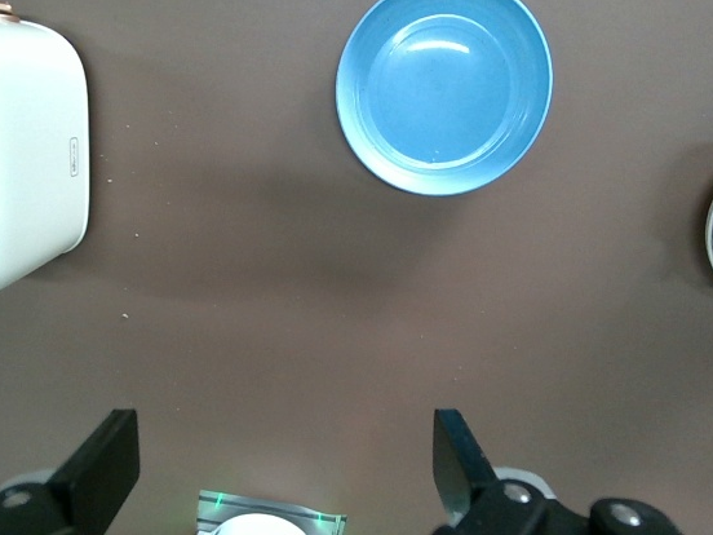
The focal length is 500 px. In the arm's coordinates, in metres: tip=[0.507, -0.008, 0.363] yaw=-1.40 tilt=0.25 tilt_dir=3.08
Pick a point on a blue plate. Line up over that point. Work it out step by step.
Blue plate: at (446, 73)
Where the gripper would land: (329, 172)
Gap right in the image ≈ 0.113 m
Gap up in the image ≈ 0.096 m
Image right, in the arm's axes = (cos(yaw), sin(yaw)) = (cos(-1.40), sin(-1.40)) = (0.170, -0.985)
Image up, in the arm's axes = (-sin(yaw), cos(yaw)) = (0.985, 0.170)
Move = gap right · image right + gap up · image up = 0.113 · (0.170, -0.985) + 0.096 · (0.985, 0.170) = (0.114, -0.095) m
Target = tip + move = (0.507, -0.008) + (0.114, -0.095) = (0.621, -0.103) m
Length of the move = √(0.114² + (-0.095)²) = 0.148 m
Lined up to begin with (within 0.02 m)? 0.148 ≥ 0.02, so no
